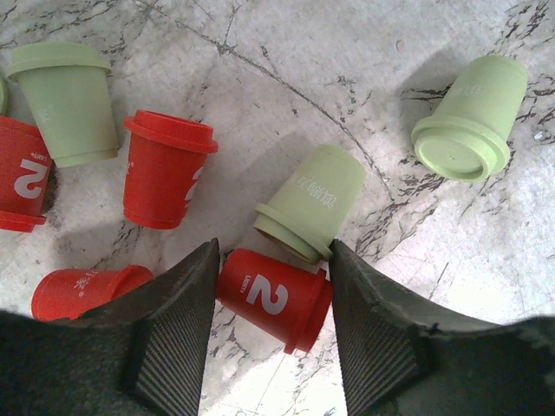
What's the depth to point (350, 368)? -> Approx. 107 mm
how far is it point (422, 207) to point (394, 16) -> Approx. 87 mm
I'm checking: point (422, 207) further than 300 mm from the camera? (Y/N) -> N
